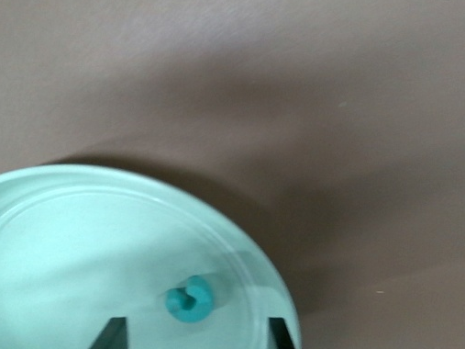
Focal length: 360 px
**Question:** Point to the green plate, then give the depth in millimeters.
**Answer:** (x=33, y=250), 177 mm

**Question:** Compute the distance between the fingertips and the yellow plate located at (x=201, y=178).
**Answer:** Not in view

